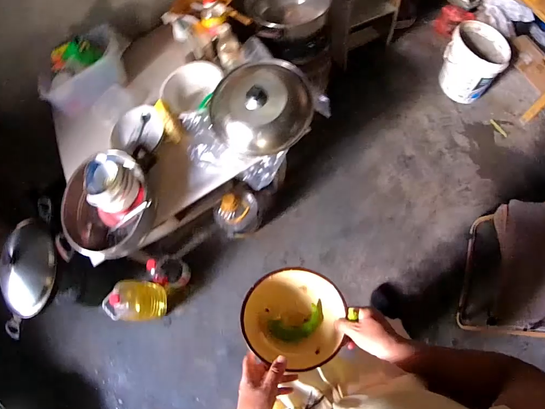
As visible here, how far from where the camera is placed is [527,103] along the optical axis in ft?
5.001

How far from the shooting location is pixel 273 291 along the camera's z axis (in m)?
0.589

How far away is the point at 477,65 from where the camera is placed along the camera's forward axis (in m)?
1.310

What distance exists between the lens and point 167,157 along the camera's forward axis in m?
1.023

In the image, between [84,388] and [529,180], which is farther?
[529,180]

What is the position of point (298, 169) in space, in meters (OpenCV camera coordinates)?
(0.129, -0.172, 1.636)

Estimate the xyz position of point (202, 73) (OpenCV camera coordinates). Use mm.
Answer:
(-230, -419, 1003)

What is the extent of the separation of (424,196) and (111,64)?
143.2 centimetres

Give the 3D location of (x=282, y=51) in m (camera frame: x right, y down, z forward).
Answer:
(0.039, -0.653, 1.320)

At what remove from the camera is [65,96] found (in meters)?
1.006

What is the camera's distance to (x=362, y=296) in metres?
1.324

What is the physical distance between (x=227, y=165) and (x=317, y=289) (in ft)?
1.663

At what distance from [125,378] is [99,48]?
1.418 meters

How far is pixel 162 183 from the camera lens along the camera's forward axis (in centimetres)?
102.1

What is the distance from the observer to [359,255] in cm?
139.8

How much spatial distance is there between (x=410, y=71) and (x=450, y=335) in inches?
53.84

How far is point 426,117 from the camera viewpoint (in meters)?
1.578

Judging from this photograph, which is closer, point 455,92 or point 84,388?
point 84,388

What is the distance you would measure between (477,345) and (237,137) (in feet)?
4.174

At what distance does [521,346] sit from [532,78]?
139.6cm
